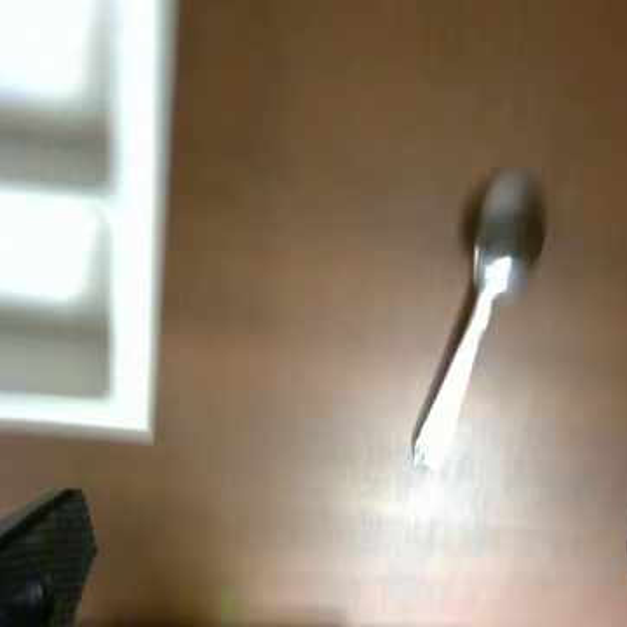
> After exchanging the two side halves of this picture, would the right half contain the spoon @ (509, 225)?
no
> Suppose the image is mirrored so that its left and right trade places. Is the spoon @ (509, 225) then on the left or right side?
left
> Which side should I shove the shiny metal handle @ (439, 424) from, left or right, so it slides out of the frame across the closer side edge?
left
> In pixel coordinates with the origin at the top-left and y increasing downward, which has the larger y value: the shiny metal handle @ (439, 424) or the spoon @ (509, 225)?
the shiny metal handle
